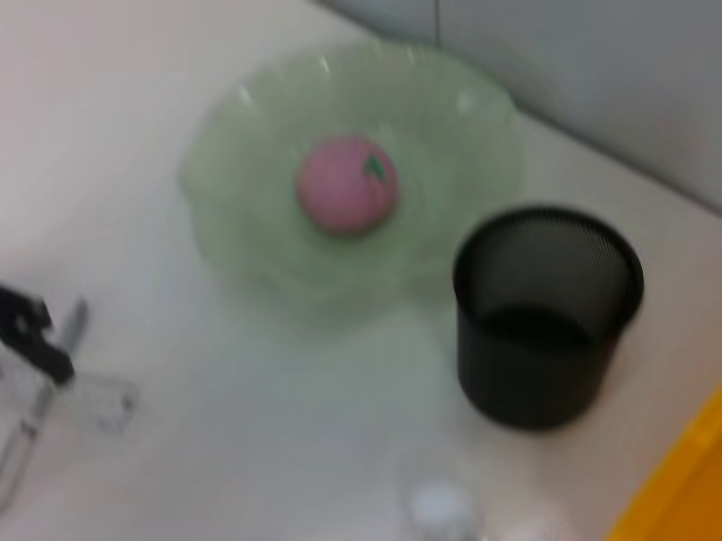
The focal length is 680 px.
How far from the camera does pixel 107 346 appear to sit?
435 mm

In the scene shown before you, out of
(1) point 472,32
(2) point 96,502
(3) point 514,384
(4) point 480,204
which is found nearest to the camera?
(3) point 514,384

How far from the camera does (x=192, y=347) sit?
42.7 cm

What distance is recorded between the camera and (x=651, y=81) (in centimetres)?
41.5

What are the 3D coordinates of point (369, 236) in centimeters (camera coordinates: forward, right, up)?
(45.4, 0.1, 2.4)

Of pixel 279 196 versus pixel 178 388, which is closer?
pixel 178 388

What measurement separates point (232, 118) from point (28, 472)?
25.4cm

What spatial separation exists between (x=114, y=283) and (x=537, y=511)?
0.303 m

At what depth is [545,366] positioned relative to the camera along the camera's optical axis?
0.984 ft

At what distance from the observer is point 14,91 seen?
1.957 ft

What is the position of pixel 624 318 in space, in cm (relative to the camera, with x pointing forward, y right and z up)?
(30.1, 11.2, -2.0)

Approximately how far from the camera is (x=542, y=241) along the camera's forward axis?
0.338 m

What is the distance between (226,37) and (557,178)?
1.054 ft

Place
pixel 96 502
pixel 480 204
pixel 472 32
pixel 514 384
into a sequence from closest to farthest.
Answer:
pixel 514 384, pixel 96 502, pixel 480 204, pixel 472 32

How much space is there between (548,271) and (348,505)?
16.2 cm

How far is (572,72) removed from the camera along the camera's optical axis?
1.501ft

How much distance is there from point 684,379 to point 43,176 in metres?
0.470

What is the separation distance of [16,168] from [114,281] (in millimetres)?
156

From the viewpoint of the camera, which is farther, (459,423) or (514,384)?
(459,423)

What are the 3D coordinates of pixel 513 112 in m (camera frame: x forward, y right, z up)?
(0.435, 0.092, 0.102)

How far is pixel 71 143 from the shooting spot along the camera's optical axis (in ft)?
1.802

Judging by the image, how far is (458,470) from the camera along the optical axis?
1.194 ft
